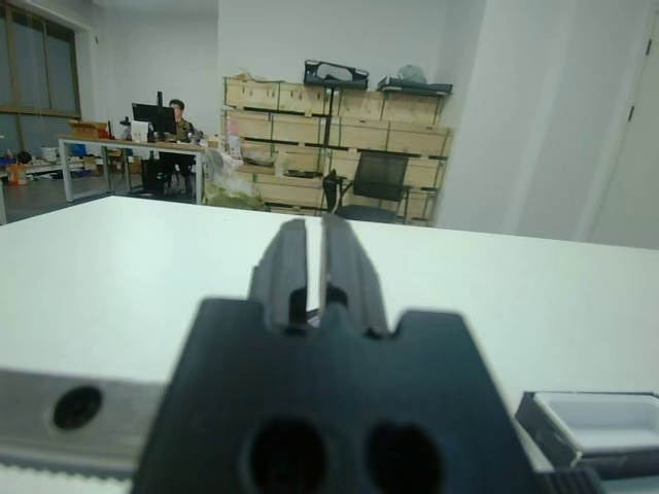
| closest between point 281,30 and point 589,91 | Point 589,91. |
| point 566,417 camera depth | 19 centimetres. |
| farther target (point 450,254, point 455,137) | Point 455,137. |
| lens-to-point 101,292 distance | 32 centimetres. |
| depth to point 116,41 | 402 centimetres. |
